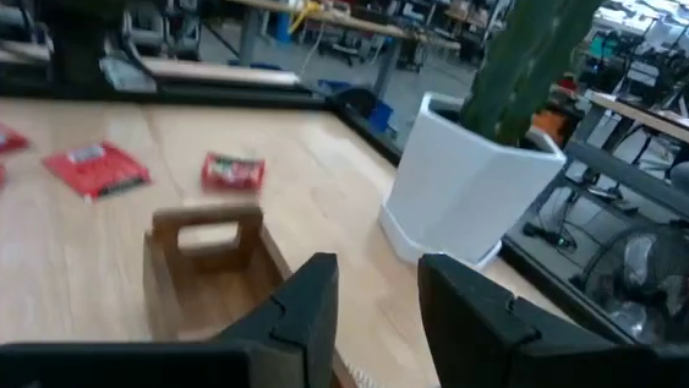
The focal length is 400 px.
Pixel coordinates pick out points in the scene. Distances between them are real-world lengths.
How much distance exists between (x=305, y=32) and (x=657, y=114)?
297.6 centimetres

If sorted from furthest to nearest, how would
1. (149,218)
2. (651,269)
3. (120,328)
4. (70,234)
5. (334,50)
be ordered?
(334,50), (651,269), (149,218), (70,234), (120,328)

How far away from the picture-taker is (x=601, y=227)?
2.390 m

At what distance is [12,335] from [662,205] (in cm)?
268.2

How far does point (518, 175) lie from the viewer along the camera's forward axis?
32.0 centimetres

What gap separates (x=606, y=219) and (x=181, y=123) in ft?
8.598

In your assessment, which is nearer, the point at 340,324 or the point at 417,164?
the point at 340,324

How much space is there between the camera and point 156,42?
1.871m

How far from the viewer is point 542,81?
1.051ft

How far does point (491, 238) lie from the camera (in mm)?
362

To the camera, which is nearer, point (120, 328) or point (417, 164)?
point (120, 328)

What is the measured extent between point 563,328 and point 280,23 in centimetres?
415.4

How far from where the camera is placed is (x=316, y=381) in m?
0.068

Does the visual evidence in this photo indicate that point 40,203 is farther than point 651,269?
No

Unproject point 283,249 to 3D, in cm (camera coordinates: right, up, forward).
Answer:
(-5.4, -4.9, 35.2)

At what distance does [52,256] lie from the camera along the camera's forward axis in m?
0.274

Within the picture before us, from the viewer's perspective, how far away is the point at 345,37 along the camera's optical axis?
157.30 inches

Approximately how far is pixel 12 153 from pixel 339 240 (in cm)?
30.8

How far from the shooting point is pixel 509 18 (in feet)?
1.024

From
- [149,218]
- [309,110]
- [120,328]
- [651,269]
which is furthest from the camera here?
[651,269]

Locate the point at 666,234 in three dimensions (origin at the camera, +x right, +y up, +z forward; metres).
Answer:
(1.285, -0.161, 1.573)

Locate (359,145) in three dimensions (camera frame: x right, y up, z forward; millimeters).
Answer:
(22, 73, 596)

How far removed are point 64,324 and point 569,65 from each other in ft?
1.324
